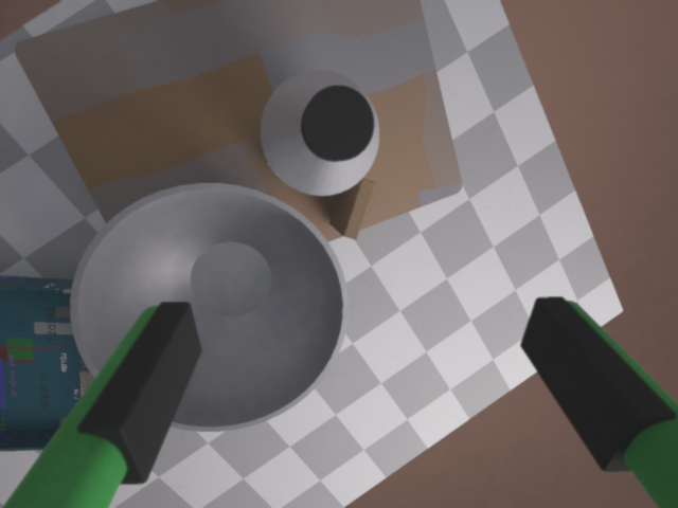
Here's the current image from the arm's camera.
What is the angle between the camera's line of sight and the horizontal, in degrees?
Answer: 73
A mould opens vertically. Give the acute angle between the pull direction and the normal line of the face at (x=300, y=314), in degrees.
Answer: 51
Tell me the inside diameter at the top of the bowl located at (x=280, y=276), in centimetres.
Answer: 17.1
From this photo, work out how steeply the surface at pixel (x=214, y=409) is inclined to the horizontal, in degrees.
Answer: 80
